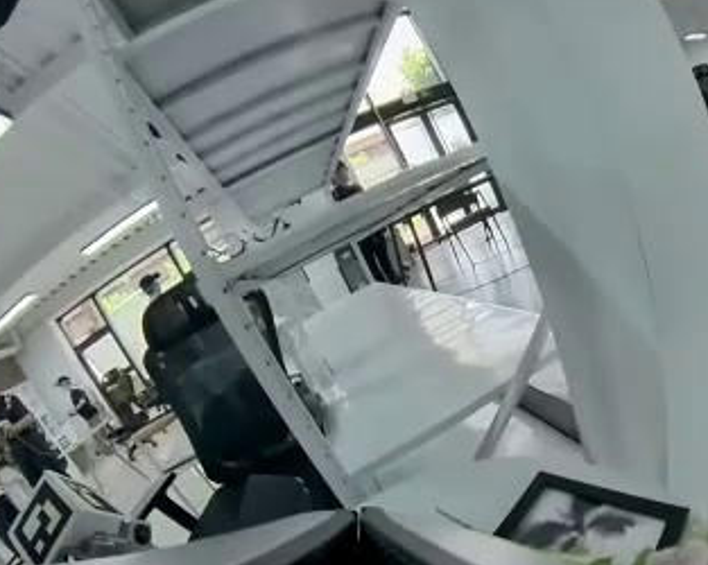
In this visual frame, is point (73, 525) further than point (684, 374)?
No

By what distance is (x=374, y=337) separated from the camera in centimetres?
124.8

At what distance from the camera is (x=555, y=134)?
357 millimetres

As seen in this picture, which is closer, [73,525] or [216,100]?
[73,525]

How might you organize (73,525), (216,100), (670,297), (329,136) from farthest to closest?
(329,136)
(216,100)
(670,297)
(73,525)

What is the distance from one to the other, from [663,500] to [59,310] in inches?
242.65

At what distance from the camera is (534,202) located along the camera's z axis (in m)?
0.440

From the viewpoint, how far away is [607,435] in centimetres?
45.9

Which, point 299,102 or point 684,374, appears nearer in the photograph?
point 684,374

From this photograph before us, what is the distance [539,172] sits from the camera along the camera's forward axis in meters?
0.408

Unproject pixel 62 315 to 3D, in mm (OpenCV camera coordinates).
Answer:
(-4324, 316, 4193)

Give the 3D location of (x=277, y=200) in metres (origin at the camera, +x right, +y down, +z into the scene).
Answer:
(-0.464, -0.506, 2.065)

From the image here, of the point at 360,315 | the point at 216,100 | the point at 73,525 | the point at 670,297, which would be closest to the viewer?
the point at 73,525

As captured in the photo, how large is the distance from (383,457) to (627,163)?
57.3 centimetres

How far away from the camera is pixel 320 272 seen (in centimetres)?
397.4

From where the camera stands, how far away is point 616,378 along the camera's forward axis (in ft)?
1.329

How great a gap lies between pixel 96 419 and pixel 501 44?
17.443 ft

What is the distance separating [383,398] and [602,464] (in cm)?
49.5

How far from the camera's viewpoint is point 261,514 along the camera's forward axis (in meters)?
0.196

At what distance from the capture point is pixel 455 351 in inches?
32.47

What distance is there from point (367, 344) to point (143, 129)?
3.126 feet

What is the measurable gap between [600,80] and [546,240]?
0.752 feet

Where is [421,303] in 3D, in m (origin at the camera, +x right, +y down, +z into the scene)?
(0.278, 0.085, 1.381)
